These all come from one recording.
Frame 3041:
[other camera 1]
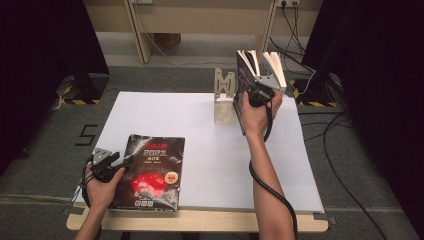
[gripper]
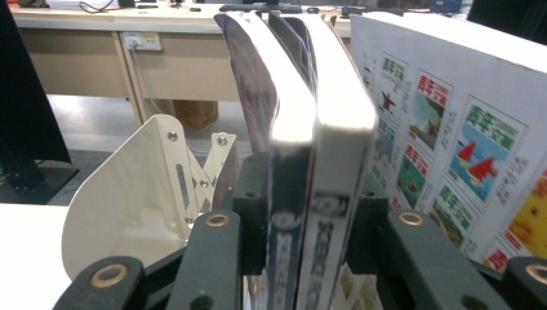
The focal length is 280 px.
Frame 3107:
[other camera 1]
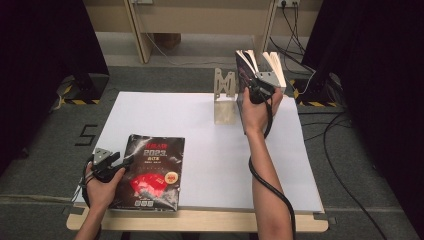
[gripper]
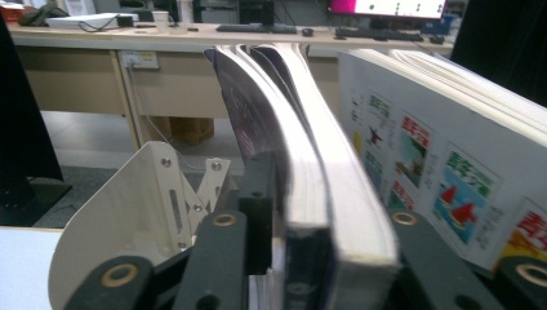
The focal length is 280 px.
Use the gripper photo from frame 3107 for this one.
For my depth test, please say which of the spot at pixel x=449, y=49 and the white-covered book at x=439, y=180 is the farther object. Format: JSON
{"estimate": "spot at pixel x=449, y=49"}
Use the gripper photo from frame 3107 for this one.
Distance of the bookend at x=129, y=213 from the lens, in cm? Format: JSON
{"estimate_cm": 23.0}
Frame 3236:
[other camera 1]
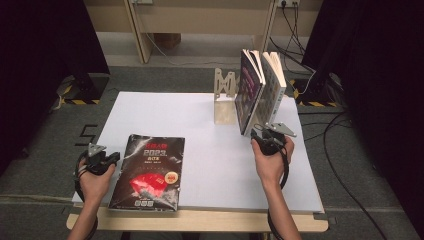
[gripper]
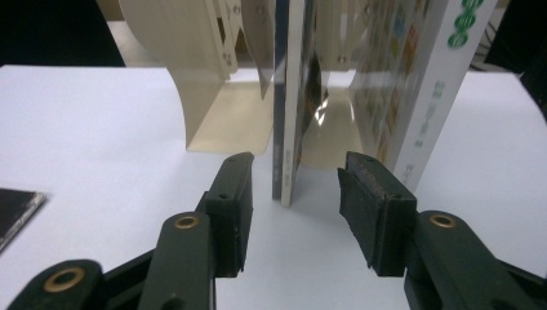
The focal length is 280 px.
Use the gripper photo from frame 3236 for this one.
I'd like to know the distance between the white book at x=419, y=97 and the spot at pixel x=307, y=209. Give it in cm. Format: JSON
{"estimate_cm": 13.1}
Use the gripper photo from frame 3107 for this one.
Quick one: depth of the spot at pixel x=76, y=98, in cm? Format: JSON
{"estimate_cm": 148.8}
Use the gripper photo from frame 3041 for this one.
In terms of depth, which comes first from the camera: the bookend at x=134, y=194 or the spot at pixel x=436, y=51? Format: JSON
{"estimate": "spot at pixel x=436, y=51"}
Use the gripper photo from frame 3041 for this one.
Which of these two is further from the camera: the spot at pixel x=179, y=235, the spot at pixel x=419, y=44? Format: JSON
{"estimate": "spot at pixel x=179, y=235"}
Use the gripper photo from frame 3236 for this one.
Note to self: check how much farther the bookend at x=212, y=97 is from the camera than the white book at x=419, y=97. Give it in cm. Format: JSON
{"estimate_cm": 21.8}
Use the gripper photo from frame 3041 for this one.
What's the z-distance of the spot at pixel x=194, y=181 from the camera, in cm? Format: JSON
{"estimate_cm": 29.5}
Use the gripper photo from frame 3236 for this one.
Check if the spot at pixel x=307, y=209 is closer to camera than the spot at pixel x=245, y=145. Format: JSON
{"estimate": true}
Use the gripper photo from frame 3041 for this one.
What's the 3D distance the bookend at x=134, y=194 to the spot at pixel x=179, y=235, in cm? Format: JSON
{"estimate_cm": 11.9}
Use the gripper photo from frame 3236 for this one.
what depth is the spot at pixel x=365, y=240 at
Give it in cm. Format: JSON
{"estimate_cm": 8.1}
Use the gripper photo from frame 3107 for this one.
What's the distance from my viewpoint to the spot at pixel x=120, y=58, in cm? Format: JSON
{"estimate_cm": 136.1}
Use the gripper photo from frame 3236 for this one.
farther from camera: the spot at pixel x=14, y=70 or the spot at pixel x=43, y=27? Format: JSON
{"estimate": "spot at pixel x=43, y=27"}
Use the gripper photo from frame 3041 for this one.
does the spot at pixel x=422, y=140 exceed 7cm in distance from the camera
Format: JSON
{"estimate": true}
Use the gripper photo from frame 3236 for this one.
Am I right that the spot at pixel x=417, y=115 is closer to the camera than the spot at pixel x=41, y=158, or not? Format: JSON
{"estimate": true}
